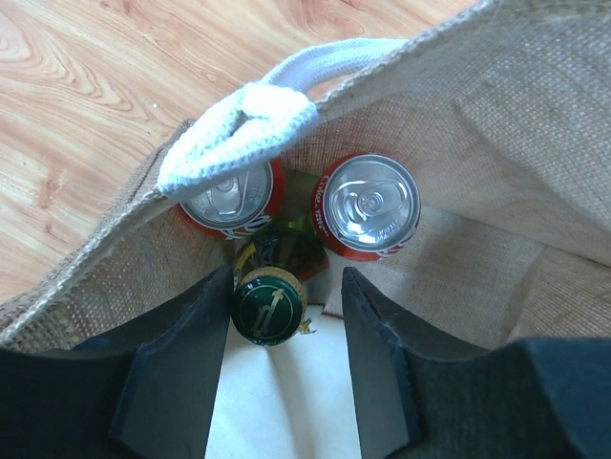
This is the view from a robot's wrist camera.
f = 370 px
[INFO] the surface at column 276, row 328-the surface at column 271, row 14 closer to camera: surface at column 276, row 328
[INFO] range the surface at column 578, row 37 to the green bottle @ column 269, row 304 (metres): 0.122
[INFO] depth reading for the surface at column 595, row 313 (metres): 0.225
